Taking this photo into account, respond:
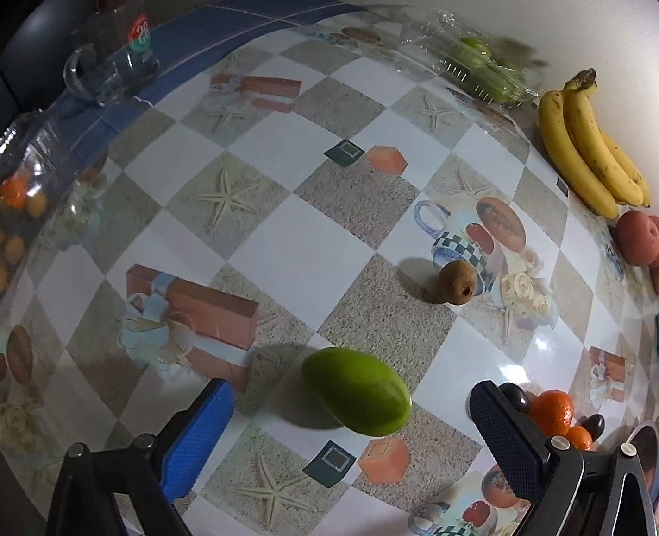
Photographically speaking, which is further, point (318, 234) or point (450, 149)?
point (450, 149)

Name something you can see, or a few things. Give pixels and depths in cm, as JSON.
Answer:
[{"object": "small brown fruit", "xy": [457, 282], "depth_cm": 14.9}, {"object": "green oval fruit", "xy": [356, 398], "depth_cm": 11.3}]

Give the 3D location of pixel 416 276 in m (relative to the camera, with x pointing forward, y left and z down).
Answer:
(0.170, -0.054, 0.005)

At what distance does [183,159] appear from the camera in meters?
0.18

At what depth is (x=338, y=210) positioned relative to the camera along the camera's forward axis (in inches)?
7.04

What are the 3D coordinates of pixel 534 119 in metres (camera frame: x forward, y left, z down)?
(0.270, -0.266, -0.209)

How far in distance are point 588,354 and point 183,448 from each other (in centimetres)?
29.6

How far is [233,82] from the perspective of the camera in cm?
21.4

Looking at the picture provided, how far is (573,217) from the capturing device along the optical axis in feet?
0.70

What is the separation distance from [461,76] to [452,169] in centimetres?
16.9

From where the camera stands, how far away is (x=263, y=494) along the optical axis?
11.6cm

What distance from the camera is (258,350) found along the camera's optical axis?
0.476 ft

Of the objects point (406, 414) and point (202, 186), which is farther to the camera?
point (202, 186)

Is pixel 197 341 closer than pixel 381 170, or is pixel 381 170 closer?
pixel 197 341

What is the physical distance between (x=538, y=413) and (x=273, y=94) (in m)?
0.31

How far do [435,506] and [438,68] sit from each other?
0.42 meters

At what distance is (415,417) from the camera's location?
0.462ft

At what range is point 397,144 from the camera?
0.669ft
